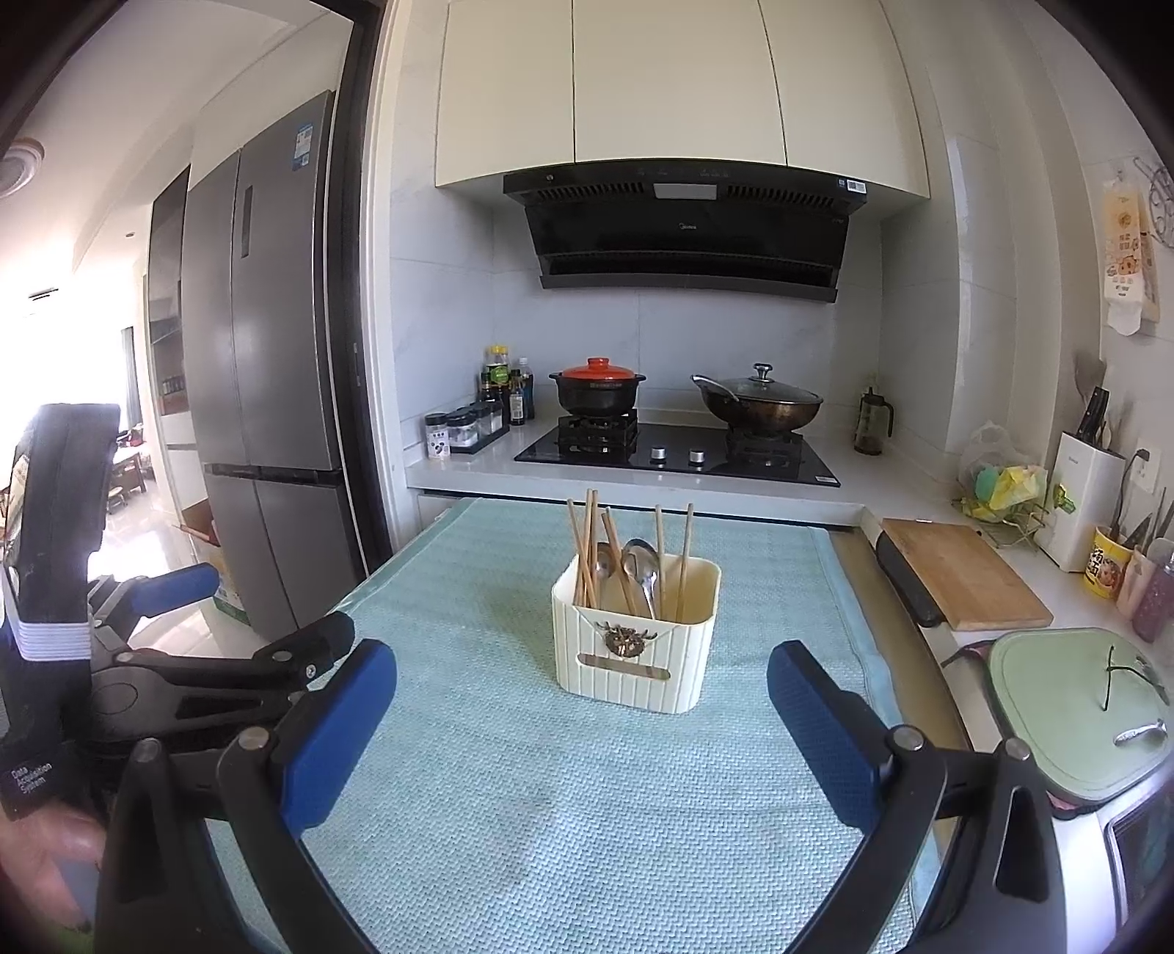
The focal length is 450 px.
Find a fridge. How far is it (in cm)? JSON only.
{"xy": [250, 266], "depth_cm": 86.1}
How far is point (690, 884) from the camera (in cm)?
25.5
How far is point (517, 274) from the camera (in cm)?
132.4
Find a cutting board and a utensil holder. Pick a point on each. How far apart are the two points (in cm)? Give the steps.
Cutting board: at (955, 564), depth ≈ 50.9 cm
Utensil holder: at (609, 654), depth ≈ 42.8 cm
Gap in the image plane ≈ 55.0 cm
Depth gap = 50.9 − 42.8 = 8.1 cm
Total distance = √(gap in the image plane² + depth gap²) = √(55.0² + 8.1²) = 55.6 cm
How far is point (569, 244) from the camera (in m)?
1.113
